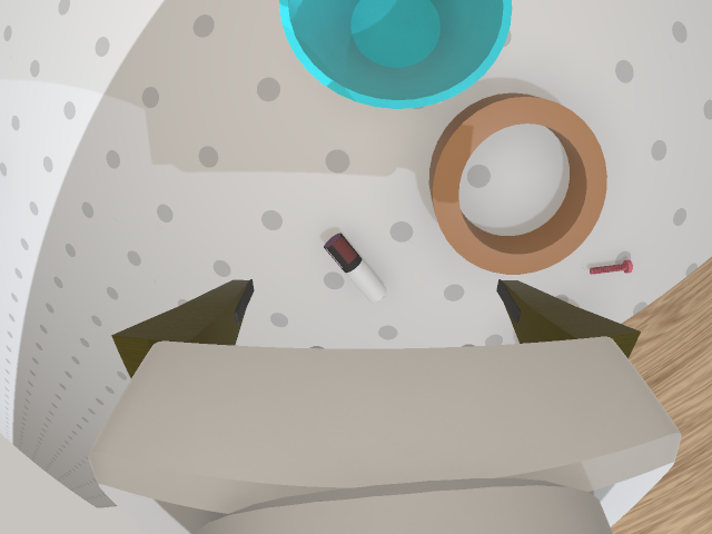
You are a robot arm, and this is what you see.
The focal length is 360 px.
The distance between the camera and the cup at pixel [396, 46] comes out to 166 millimeters.
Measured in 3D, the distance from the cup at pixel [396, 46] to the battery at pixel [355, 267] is 133 millimeters.
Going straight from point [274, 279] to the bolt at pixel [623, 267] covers 254 millimeters.
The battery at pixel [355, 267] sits 227 millimeters from the camera.
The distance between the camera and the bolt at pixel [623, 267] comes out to 212 millimeters.
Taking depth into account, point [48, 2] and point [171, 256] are 235 millimeters apart.
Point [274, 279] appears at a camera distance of 255 millimeters.
